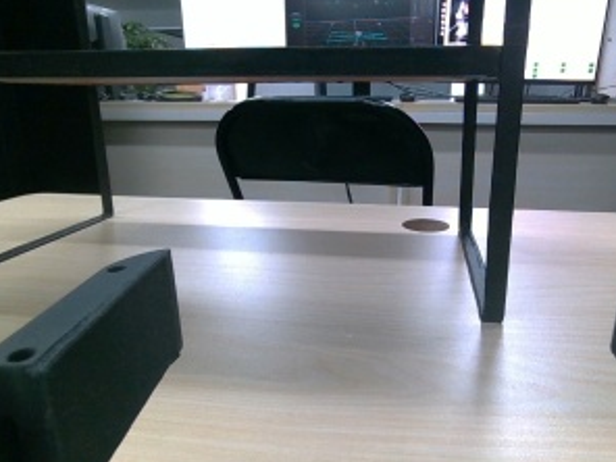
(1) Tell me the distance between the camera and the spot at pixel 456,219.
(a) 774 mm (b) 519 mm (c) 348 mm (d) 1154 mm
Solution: (b) 519 mm
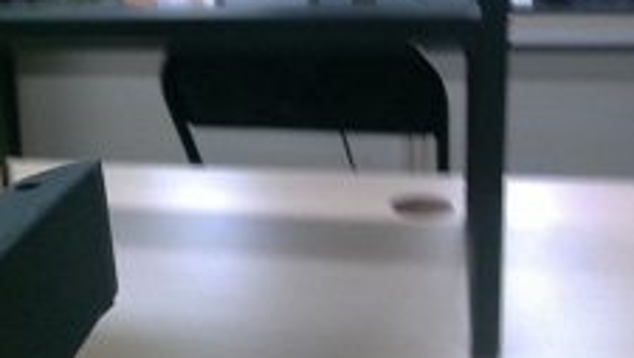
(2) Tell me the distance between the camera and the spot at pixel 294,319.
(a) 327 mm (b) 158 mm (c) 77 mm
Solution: (a) 327 mm
